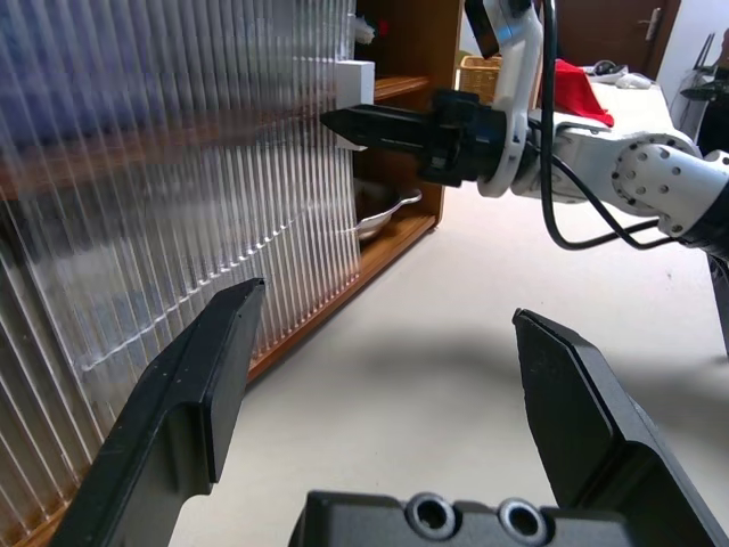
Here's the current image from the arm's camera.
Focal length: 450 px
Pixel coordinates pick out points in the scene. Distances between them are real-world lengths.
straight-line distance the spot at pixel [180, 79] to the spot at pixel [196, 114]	1.7cm
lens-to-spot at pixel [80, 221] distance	17.5cm
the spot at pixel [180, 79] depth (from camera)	19.4cm
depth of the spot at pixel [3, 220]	15.3cm
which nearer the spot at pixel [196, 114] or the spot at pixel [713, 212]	The spot at pixel [196, 114]
